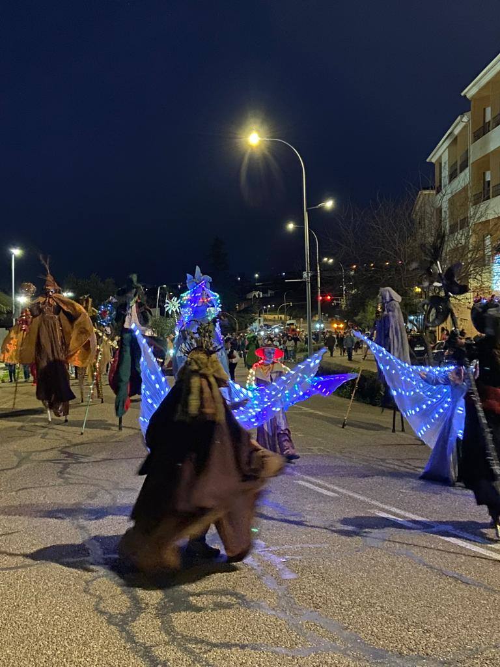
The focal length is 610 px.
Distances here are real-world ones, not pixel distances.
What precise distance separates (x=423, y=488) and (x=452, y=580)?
303cm

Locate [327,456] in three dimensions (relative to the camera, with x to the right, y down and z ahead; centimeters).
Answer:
(125, 198, 982)

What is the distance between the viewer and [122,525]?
6.09 meters

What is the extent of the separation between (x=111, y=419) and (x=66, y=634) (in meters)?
10.2

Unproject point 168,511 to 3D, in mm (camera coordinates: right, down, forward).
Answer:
(-609, 1328, 4555)

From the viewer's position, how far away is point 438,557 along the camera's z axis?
5.20m

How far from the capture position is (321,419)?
14453mm

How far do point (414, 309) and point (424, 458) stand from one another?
13.4m

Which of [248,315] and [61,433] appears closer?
[61,433]

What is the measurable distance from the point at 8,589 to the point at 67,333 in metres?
7.79

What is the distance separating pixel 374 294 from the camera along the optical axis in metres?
24.8

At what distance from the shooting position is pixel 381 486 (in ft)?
25.6

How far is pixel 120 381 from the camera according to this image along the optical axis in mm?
12117

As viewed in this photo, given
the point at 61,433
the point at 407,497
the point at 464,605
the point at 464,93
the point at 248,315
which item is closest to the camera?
the point at 464,605

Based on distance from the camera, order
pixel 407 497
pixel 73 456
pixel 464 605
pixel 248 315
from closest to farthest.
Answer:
pixel 464 605 → pixel 407 497 → pixel 73 456 → pixel 248 315

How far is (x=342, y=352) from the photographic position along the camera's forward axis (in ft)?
131

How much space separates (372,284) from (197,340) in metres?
18.4

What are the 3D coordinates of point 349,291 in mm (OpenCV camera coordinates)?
(4733, -1989, 28922)

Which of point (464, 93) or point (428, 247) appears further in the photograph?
point (464, 93)

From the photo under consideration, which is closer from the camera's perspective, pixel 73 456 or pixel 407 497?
pixel 407 497

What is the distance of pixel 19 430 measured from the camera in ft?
40.7

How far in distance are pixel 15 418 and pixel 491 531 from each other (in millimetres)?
11422

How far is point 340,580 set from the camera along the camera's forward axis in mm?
4699
